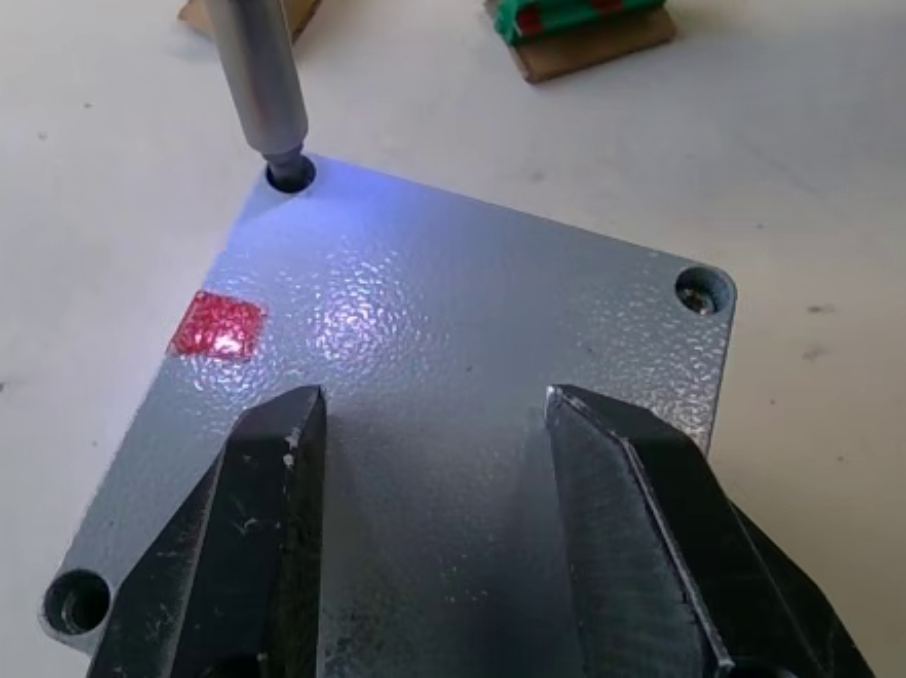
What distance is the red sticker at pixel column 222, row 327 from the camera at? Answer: 11.1 centimeters.
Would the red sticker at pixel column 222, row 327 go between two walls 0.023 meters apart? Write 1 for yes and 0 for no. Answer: 1
